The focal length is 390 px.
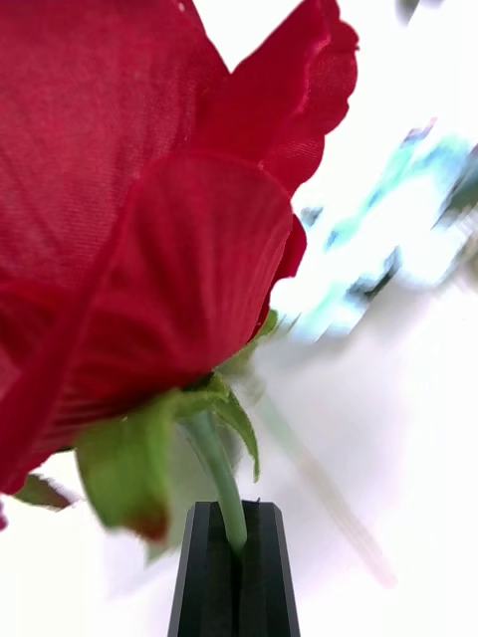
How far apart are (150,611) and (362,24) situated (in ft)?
1.88

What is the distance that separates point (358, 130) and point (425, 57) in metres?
0.17

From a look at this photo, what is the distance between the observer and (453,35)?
484mm

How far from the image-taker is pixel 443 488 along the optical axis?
0.34m

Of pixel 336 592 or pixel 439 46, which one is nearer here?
pixel 336 592

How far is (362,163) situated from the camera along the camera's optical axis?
0.38 metres

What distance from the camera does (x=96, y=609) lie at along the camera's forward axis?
0.23 m

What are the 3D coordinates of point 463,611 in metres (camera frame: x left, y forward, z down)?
(-0.191, 0.326, 0.248)

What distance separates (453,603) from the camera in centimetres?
32.4

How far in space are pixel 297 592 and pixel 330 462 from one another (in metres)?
0.09

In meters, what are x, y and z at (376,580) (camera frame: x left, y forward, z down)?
(-0.109, 0.302, 0.205)

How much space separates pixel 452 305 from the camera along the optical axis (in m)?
0.39

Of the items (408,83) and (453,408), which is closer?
(453,408)

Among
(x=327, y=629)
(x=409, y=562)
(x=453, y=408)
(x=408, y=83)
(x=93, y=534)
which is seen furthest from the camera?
(x=408, y=83)

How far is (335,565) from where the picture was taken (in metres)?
0.29

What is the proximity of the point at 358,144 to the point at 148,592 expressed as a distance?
1.358 feet

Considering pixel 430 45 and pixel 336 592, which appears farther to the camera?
pixel 430 45

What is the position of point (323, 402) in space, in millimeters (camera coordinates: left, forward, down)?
(-69, 314, 68)

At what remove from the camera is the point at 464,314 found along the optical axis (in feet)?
1.29

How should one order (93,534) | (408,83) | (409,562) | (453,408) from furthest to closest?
(408,83) > (453,408) > (409,562) > (93,534)

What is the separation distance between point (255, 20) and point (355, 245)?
26.9cm

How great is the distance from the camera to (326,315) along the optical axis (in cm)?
26.2

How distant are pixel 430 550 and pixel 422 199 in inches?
11.35
